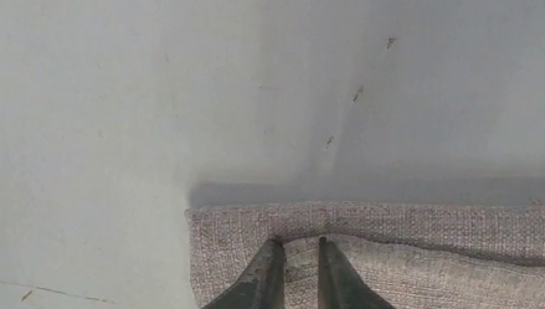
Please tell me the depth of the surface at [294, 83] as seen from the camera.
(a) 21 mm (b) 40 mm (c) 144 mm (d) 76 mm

c

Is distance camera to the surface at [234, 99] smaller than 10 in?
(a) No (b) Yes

b

